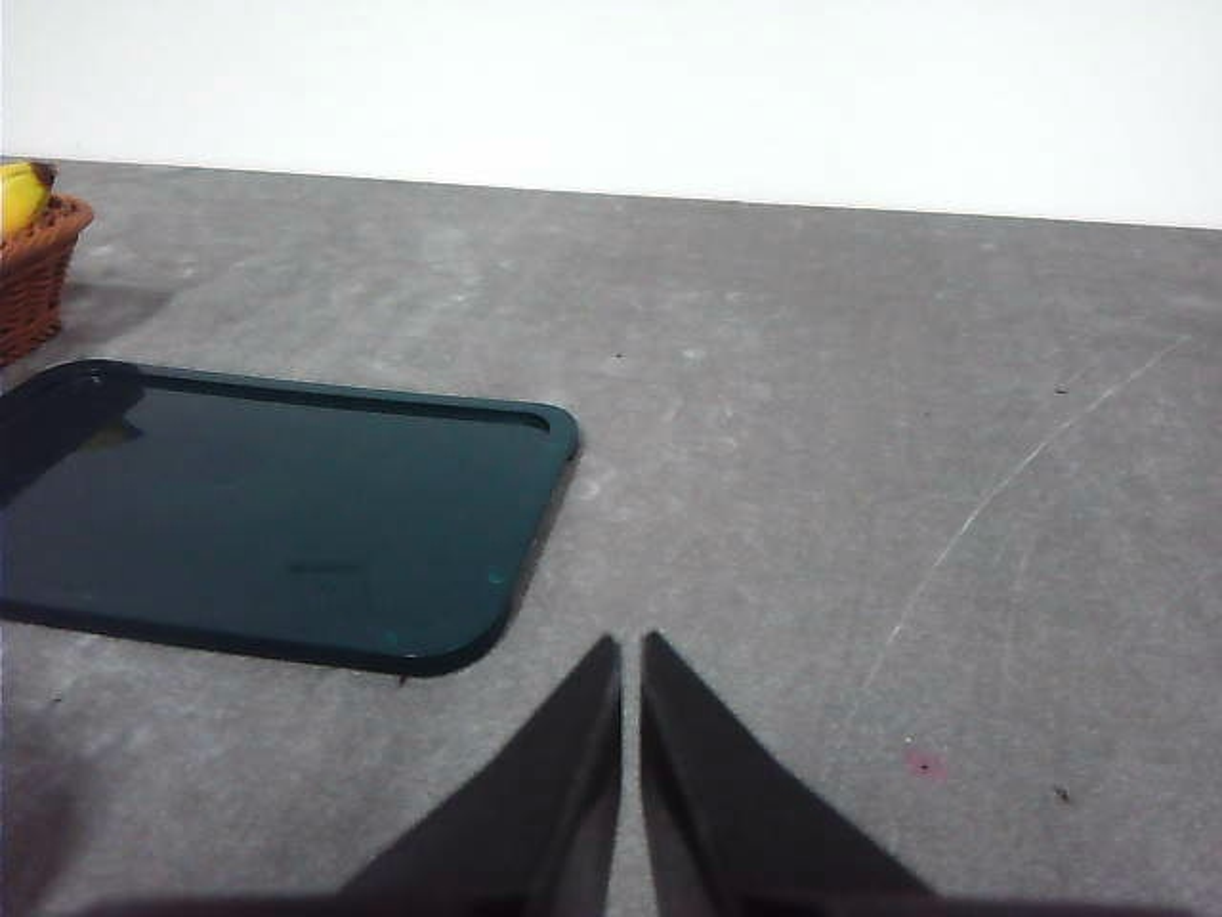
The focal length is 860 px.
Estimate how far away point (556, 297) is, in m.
0.53
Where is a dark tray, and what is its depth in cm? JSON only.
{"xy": [319, 524], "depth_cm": 33.1}
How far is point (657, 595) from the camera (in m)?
0.31
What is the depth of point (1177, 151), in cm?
62.2
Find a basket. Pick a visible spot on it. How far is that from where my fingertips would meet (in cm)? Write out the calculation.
Where the fingertips would meet: pixel (633, 662), depth ≈ 12.3 cm
Basket: pixel (35, 256), depth ≈ 42.5 cm
Forward = object depth - fingertip depth = 42.5 - 12.3 = 30.2 cm
Right of the fingertips ≈ -29.2 cm
Down from the fingertips ≈ -12.8 cm
Distance = √(forward² + right² + down²) = √(30.2² + (-29.2)² + (-12.8)²) = 43.9 cm
